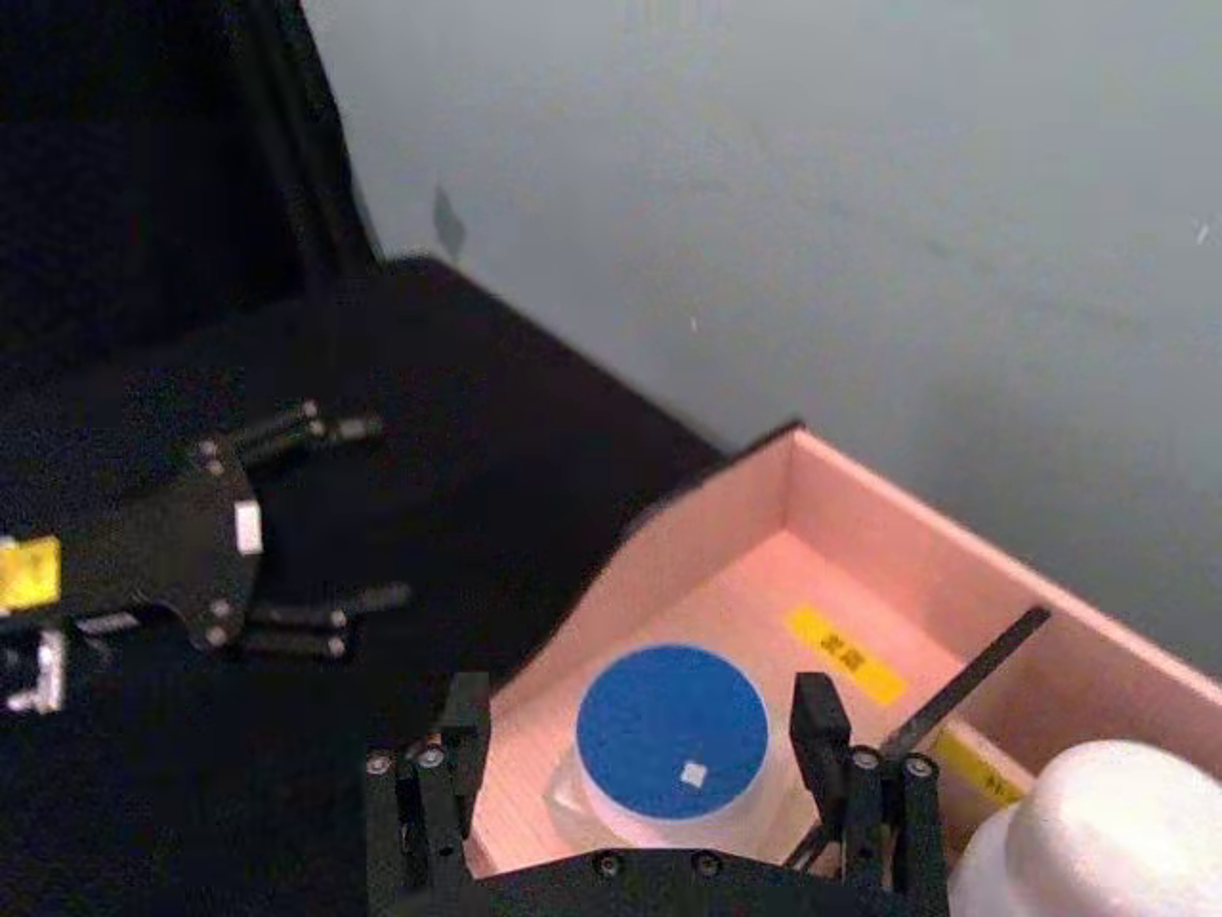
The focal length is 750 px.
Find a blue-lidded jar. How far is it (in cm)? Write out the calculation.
Location: (671, 736)
Edge pixels: (576, 742), (767, 747)
Size in the image = √((767 − 576)² + (747 − 742)²) = 191 px
True size ≈ 5.1 cm
Depth = focal length × true size / size in the image = 750 × 5.1 / 191 = 20.0 cm
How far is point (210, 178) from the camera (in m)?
0.752
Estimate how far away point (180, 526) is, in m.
0.284
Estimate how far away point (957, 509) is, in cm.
36.8
